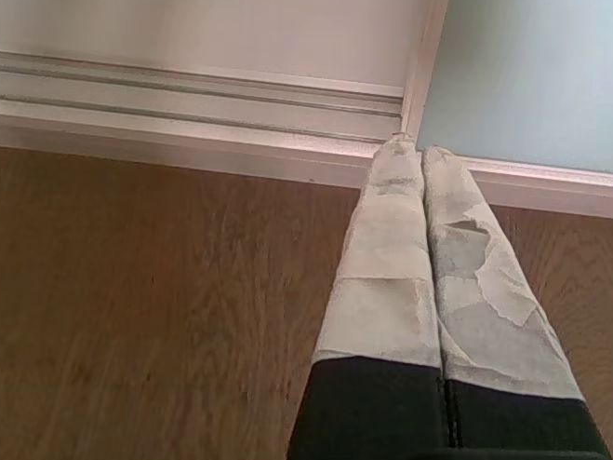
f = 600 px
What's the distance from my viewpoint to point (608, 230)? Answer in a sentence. The camera is 737 millimetres from point (608, 230).
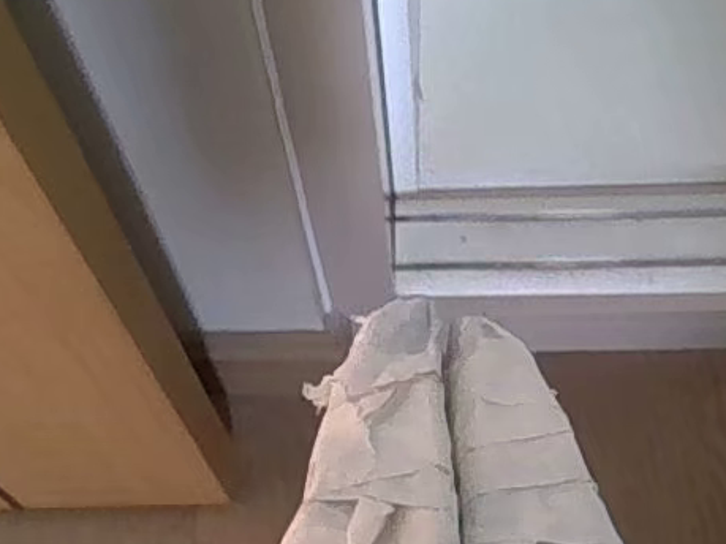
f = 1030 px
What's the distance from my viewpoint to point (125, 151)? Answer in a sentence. The camera is 546 millimetres from point (125, 151).
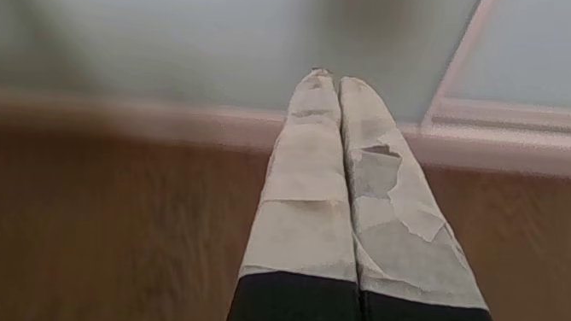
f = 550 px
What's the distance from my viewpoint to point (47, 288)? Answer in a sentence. The camera is 696 millimetres from point (47, 288).
